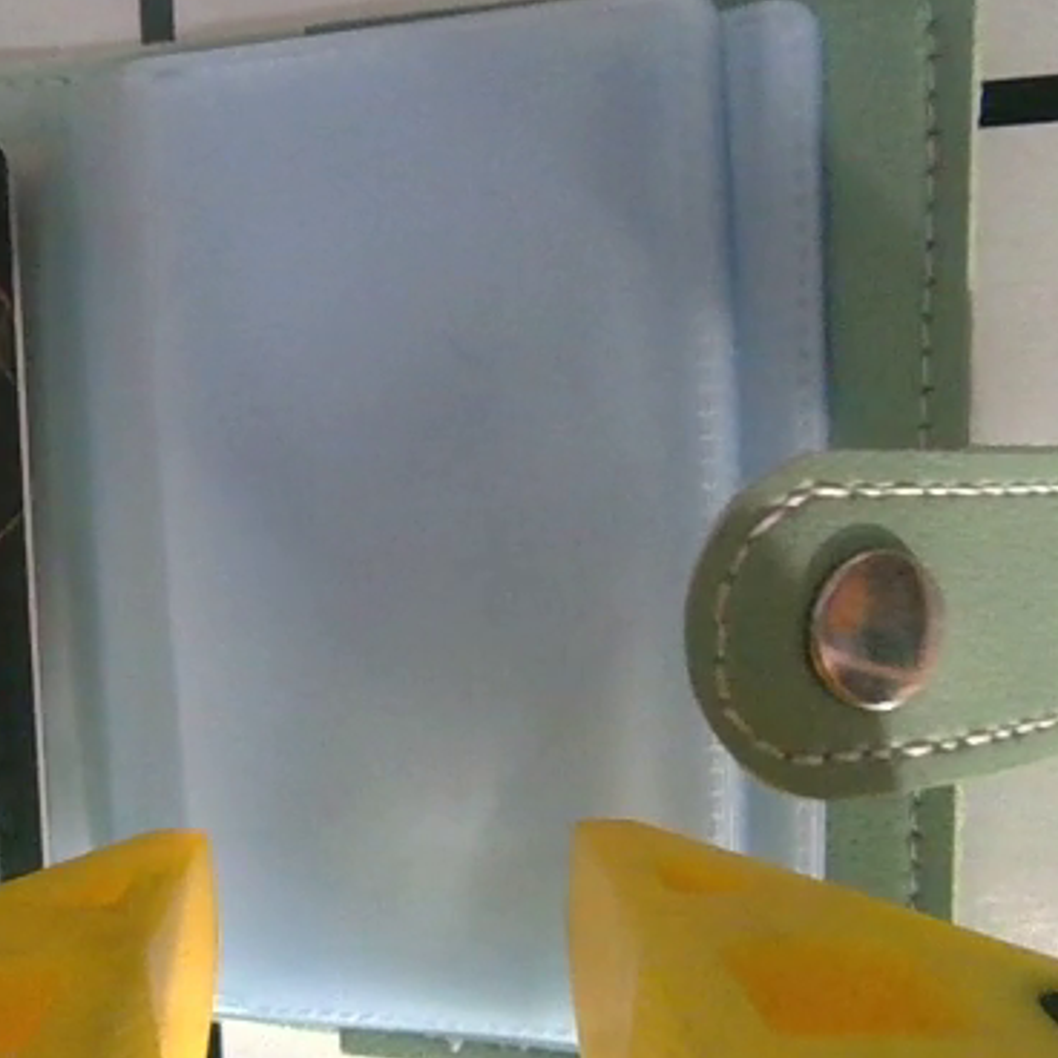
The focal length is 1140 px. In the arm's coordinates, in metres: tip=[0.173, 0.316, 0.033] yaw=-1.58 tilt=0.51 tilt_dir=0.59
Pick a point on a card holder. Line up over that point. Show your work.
Card holder: at (866, 87)
Going straight down, the gripper lands at: (433, 827)
Gap right in the picture ≈ 0.038 m
Gap up in the picture ≈ 0.064 m
Picture right, in the arm's axes = (cos(yaw), sin(yaw)) = (cos(-1.58), sin(-1.58)) = (-0.009, -1.000)
Picture up, in the arm's axes = (-sin(yaw), cos(yaw)) = (1.000, -0.009)
Move = gap right × picture right + gap up × picture up = 0.038 × (-0.009, -1.000) + 0.064 × (1.000, -0.009) = (0.064, -0.039) m
New position = tip + move = (0.173, 0.316) + (0.064, -0.039) = (0.237, 0.277) m
Distance to move = √(0.064² + (-0.039)²) = 0.075 m
Already lined up (within 0.02 m)? 0.075 ≥ 0.02, so no
